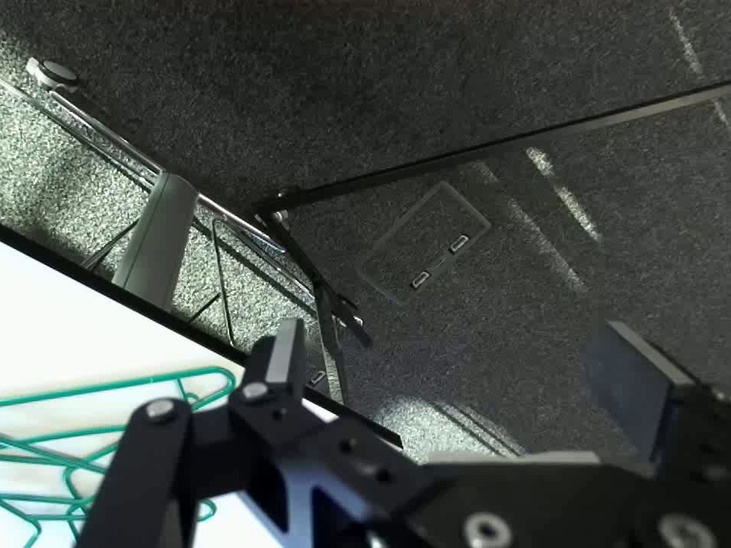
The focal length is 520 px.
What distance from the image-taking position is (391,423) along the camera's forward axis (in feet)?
5.881

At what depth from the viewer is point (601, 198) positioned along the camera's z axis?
146.5 centimetres

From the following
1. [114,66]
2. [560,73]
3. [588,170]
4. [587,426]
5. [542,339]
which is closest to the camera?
[114,66]

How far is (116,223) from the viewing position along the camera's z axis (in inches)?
49.20

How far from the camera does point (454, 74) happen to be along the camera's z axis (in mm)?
1213

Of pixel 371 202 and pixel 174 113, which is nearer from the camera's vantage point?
pixel 174 113

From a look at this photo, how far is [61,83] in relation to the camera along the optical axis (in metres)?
1.011

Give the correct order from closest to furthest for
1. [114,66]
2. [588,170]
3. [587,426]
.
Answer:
[114,66], [588,170], [587,426]

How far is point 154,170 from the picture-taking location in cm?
104.6

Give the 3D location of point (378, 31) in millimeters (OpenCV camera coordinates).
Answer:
(26, -527, 1133)

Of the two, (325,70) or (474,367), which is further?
(474,367)

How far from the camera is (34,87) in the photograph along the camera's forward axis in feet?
3.485

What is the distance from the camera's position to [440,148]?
4.266 ft

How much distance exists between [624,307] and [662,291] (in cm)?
12.6

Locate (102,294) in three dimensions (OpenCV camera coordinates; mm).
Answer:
(-266, 20, 514)

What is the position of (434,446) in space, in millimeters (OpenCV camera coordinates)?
(247, 623, 1895)

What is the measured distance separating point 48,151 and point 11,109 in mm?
104

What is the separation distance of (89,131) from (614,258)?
1.449 m

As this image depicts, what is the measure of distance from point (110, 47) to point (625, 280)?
5.013ft

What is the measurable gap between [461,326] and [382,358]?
0.863 feet

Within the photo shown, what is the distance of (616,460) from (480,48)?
5.705ft

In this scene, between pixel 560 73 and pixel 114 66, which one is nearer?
pixel 114 66

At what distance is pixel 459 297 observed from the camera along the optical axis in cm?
155.5
